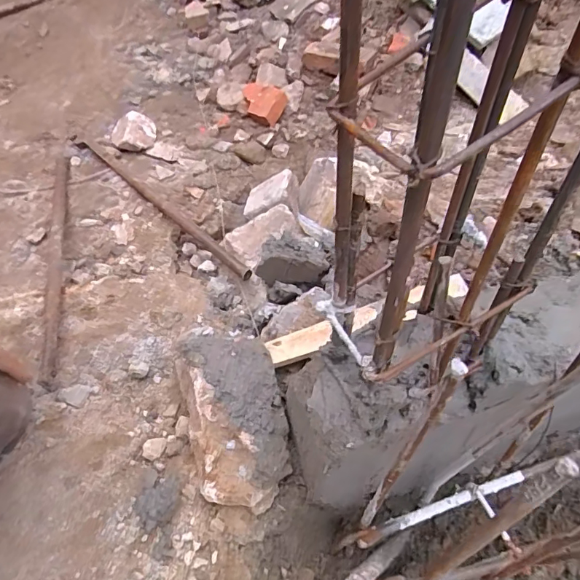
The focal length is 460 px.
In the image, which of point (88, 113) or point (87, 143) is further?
point (88, 113)

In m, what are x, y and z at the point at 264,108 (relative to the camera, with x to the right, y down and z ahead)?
(-0.061, -0.430, 1.068)

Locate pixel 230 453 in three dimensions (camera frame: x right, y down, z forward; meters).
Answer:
(-0.069, 0.188, 0.532)

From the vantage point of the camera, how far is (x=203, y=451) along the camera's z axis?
0.525 m

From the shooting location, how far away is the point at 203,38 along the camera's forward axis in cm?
138.3

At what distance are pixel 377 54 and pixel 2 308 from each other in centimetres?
95.5

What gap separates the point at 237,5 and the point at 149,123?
2.203 ft

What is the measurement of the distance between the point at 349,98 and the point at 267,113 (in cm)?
88.8

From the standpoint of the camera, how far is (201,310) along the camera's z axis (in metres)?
0.702

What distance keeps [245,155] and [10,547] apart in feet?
2.665

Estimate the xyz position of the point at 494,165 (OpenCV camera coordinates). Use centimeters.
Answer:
(41.5, -25.3, 92.4)

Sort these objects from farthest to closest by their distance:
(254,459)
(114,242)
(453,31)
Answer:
(114,242)
(254,459)
(453,31)

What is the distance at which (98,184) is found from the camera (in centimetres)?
96.0

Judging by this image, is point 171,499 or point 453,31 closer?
point 453,31

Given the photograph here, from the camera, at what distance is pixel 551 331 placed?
18.83 inches

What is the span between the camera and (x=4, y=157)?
1004 millimetres

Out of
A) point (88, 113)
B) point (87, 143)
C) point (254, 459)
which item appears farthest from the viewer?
point (88, 113)

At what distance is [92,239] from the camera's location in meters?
0.858

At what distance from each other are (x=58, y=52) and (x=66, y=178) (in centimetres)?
75.2

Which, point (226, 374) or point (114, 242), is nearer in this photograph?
point (226, 374)

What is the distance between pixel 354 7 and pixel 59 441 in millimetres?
580

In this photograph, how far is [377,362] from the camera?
0.351 m

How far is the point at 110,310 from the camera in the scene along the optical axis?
70.0 centimetres
